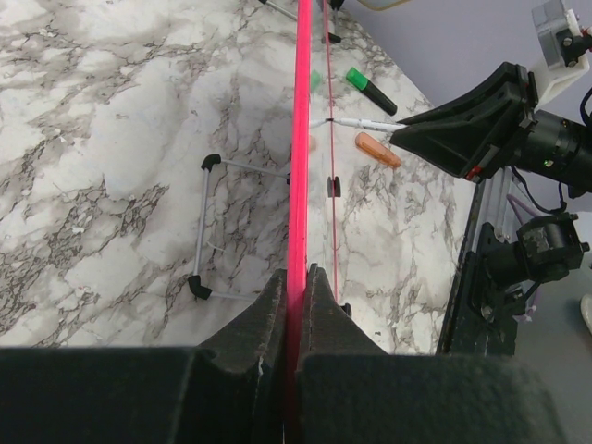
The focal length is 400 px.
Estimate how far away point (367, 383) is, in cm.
3.2
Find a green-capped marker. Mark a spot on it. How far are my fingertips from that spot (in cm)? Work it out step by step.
Where the fingertips would meet: at (298, 277), depth ~ 14.9 cm
Green-capped marker: at (356, 78), depth ~ 64.3 cm
Forward = object depth - fingertip depth = 64.3 - 14.9 = 49.4 cm
Right of the fingertips ~ 6.9 cm
Down from the fingertips ~ -25.8 cm
Total distance = sqrt(forward**2 + right**2 + down**2) = sqrt(49.4**2 + 6.9**2 + (-25.8)**2) = 56.2 cm
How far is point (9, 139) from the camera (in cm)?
32.2
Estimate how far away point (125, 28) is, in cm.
43.3
